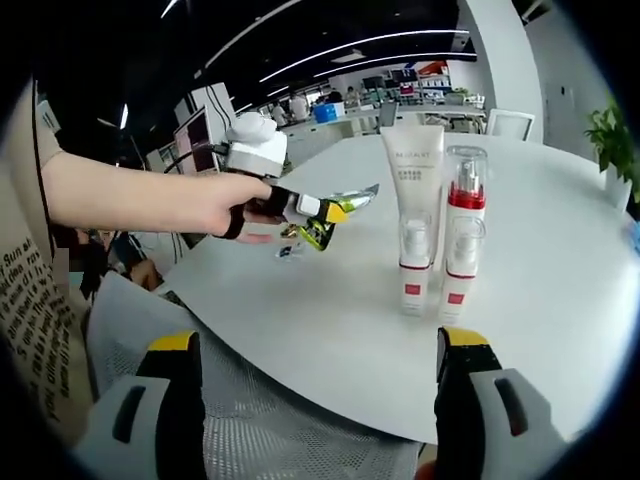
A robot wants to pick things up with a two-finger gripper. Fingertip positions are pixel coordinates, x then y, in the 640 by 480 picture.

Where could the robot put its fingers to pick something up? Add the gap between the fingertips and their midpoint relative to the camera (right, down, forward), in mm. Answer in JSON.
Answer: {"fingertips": [[389, 257], [439, 241]], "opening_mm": 51, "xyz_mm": [87, 9, 173]}

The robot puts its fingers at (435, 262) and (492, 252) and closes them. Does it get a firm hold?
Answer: Yes

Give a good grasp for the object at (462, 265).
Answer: [[439, 251], [486, 258]]

